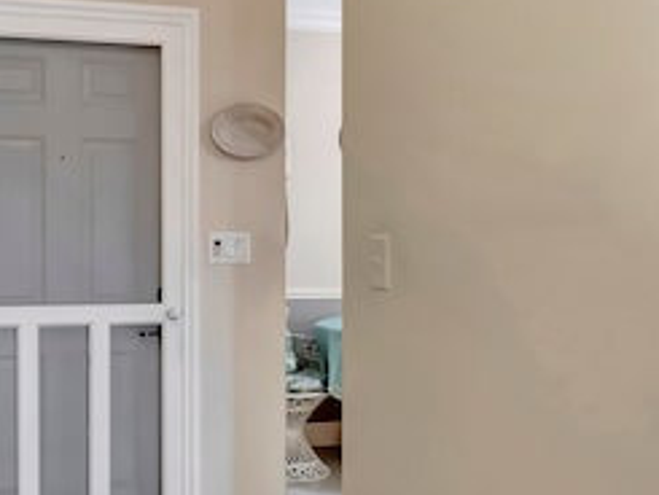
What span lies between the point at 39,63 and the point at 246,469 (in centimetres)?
177

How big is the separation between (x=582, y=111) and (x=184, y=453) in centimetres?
206

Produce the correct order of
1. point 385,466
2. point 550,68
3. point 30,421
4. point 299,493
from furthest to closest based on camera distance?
point 299,493, point 30,421, point 385,466, point 550,68

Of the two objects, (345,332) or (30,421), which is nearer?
(345,332)

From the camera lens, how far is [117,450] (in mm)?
2858

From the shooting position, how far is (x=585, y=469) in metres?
1.39

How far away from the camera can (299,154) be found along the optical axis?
18.6 ft

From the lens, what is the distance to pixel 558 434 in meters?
1.44

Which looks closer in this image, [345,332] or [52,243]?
[345,332]

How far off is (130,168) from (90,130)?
0.21 meters

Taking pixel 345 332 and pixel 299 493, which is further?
pixel 299 493

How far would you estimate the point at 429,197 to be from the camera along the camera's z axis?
1.77 meters

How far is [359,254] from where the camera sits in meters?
2.02

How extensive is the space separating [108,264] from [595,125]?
1.95 m

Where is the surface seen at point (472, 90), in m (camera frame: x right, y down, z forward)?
(0.27, -0.32, 1.66)

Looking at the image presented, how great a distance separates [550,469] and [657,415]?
0.25m

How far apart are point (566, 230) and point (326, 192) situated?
4386mm

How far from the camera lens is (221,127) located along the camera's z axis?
2.95 meters

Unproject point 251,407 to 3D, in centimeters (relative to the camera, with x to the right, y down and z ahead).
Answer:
(-33, 64, 305)

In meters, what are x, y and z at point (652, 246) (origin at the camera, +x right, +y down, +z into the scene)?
(0.47, 0.00, 1.29)

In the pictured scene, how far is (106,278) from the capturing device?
2.84m

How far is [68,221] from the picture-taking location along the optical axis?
9.11ft

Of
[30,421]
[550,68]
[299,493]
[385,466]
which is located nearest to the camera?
[550,68]
